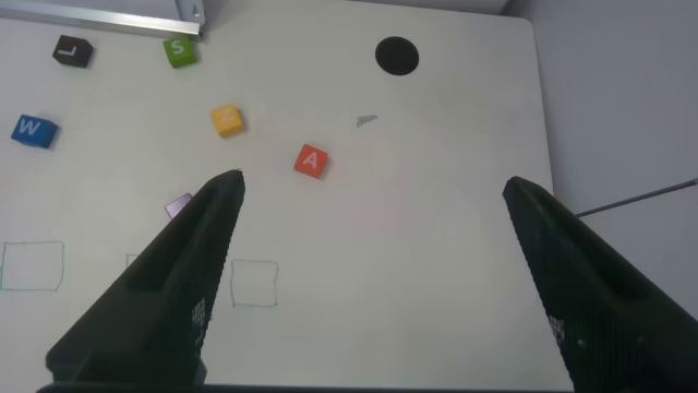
Pixel (81, 248) sits deeper in the scene than pixel (666, 322), by 30.2 cm.
The distance from the camera to pixel (146, 38) is 43.8 cm.
distance from pixel (666, 322) to pixel (39, 159) is roughly 52.3 cm
In camera coordinates, pixel (416, 325) has a depth of 39.1 cm.
The z-distance from the camera to pixel (395, 289) is 39.9 cm.
